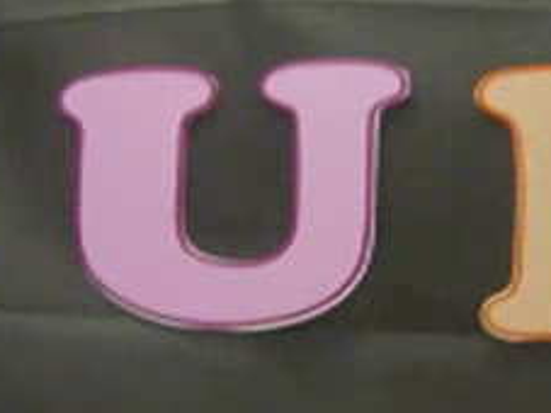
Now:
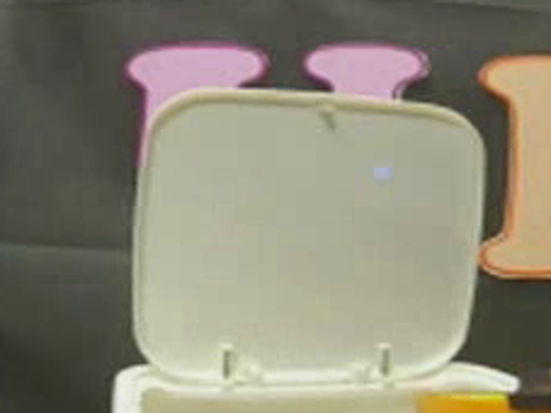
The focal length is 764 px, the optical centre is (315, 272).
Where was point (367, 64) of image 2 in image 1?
[338, 84]
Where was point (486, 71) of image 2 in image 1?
[483, 86]
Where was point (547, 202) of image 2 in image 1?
out of view
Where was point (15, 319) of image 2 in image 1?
out of view
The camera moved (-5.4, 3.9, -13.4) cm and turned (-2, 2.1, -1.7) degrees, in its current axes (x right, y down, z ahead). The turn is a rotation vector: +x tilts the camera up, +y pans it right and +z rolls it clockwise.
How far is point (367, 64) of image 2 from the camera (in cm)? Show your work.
Same point in image 1: (338, 84)
Lens distortion: too large to triangulate
Depth ≈ 77.0 cm
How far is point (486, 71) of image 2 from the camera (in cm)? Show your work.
Same point in image 1: (483, 86)
Lens distortion: too large to triangulate
Depth ≈ 76.4 cm
